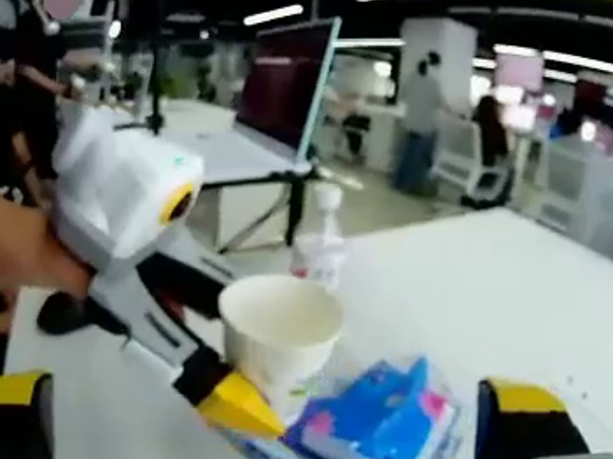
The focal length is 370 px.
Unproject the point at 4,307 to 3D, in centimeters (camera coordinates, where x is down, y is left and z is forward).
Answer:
(17.7, 63.4, 58.4)

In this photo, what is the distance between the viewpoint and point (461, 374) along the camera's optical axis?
1.264 feet

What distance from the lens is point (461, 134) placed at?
9.055ft

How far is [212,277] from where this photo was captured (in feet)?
0.765

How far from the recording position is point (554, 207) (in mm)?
1882

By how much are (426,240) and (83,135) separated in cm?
68.9

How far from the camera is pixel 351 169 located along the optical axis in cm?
432.4

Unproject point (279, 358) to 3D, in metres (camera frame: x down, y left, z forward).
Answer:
(0.062, 0.012, 0.172)

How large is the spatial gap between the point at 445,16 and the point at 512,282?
5378 millimetres

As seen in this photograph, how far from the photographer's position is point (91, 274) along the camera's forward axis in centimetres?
17.5

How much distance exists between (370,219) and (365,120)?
6.162 ft

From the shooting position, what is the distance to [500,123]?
8.513 ft

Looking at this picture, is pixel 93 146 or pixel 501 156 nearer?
pixel 93 146

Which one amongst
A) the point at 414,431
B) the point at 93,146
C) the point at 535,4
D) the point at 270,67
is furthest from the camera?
the point at 535,4

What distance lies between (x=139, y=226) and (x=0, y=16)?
4.540 meters

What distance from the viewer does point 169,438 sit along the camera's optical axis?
271mm

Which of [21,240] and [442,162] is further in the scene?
[442,162]
